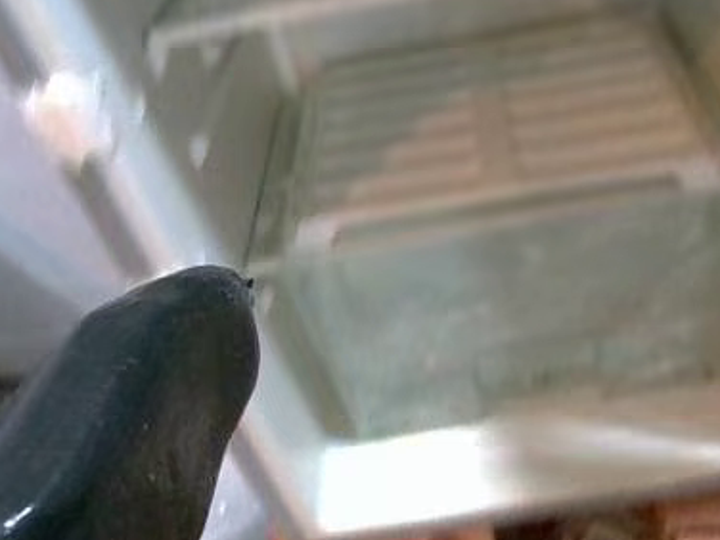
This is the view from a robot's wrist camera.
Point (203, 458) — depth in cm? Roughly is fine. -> 9 cm.
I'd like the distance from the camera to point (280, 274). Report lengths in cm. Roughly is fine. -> 57 cm.
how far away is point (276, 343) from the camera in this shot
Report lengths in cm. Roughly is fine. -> 60 cm.
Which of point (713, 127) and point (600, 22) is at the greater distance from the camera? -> Point (600, 22).
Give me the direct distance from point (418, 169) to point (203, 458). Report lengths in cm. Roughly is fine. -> 49 cm.
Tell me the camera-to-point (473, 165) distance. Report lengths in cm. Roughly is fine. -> 55 cm.
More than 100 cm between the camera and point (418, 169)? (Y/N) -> N.
